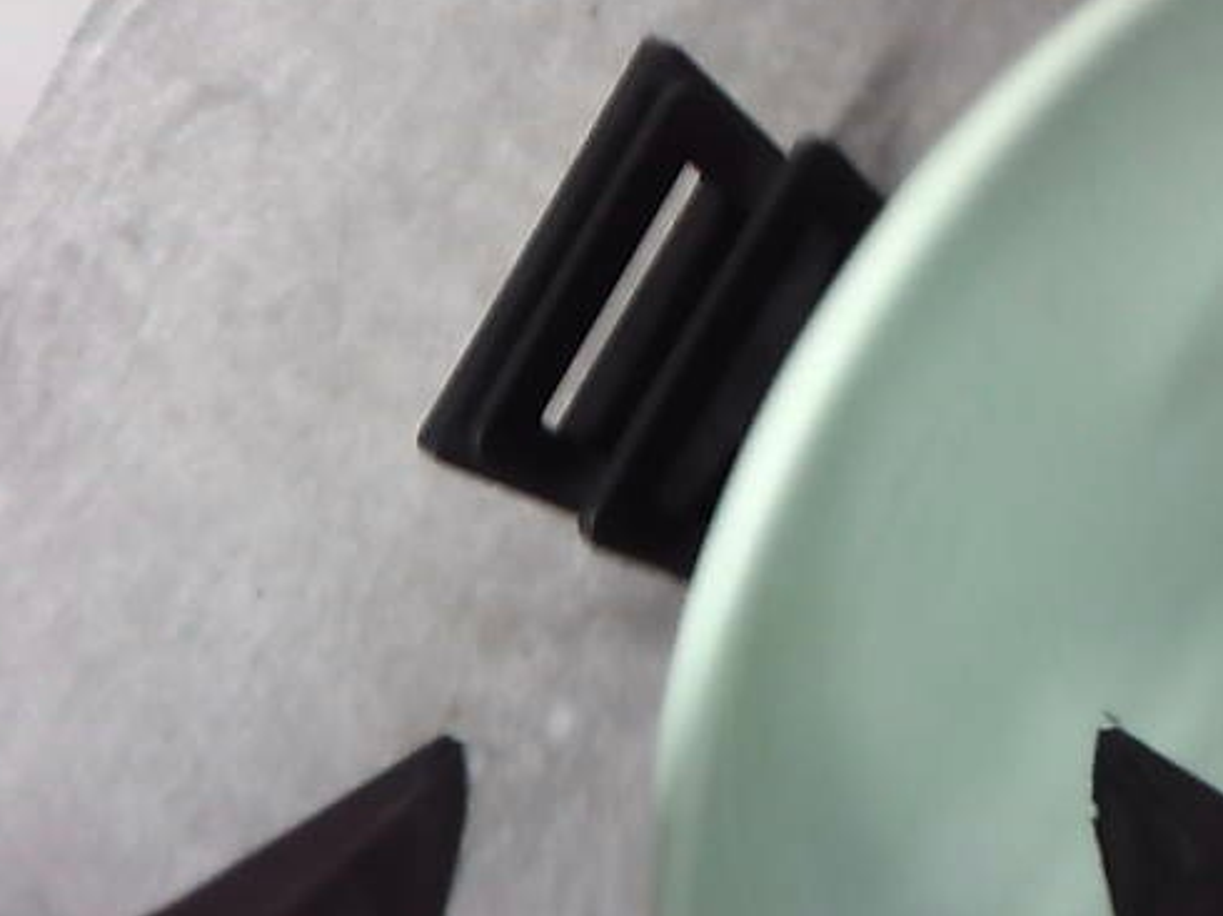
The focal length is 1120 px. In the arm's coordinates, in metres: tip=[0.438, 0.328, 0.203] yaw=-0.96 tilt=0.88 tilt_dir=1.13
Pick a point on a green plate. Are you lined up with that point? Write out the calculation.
Green plate: pixel (1159, 430)
Spot straight below the gripper: (785, 771)
Offset right in the image ≈ 0.036 m
Offset up in the image ≈ 0.048 m
Image right, in the arm's axes = (cos(yaw), sin(yaw)) = (cos(-0.96), sin(-0.96)) = (0.574, -0.819)
Image up, in the arm's axes = (-sin(yaw), cos(yaw)) = (0.819, 0.574)
Move = offset right · image right + offset up · image up = 0.036 · (0.574, -0.819) + 0.048 · (0.819, 0.574) = (0.060, -0.002) m
Goal = tip + move = (0.438, 0.328) + (0.060, -0.002) = (0.498, 0.326) m
Distance to move = √(0.060² + (-0.002)²) = 0.060 m
Lined up (within 0.02 m)? 0.060 ≥ 0.02, so no
